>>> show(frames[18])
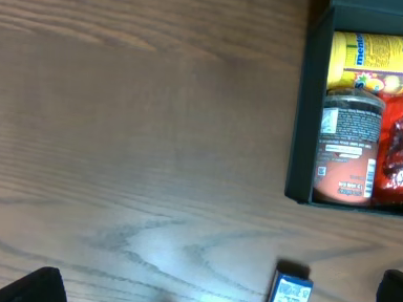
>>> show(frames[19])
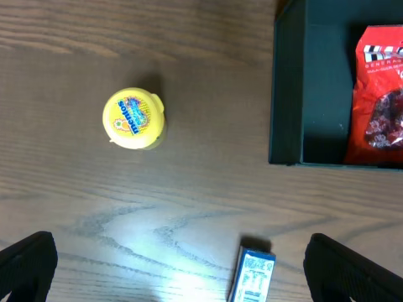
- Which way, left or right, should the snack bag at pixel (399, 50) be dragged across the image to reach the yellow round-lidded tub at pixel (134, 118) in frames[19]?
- Left.
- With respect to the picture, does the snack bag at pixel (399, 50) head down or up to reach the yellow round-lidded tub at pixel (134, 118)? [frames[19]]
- Down.
